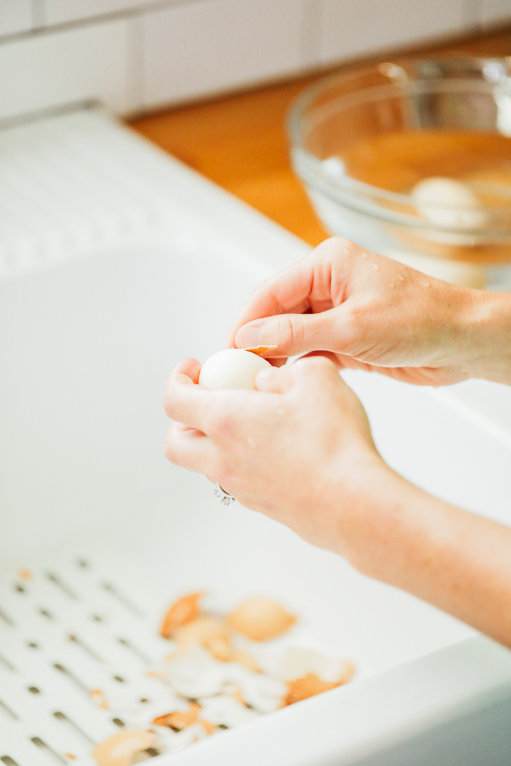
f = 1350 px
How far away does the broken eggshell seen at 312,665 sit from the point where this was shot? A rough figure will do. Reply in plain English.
The distance from the camera to the broken eggshell seen at 312,665 is 32 in.
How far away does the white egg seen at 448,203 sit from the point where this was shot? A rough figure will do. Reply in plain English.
The distance from the camera to the white egg seen at 448,203 is 38 in.
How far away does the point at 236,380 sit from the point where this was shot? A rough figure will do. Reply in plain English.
The distance from the camera to the point at 236,380 is 26 in.
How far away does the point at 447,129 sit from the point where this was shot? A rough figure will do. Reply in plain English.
The distance from the camera to the point at 447,129 is 42 in.
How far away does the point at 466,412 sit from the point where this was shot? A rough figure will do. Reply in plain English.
The distance from the camera to the point at 466,412 is 30 in.
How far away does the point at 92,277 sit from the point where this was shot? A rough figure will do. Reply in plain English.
The distance from the camera to the point at 92,277 is 36 in.
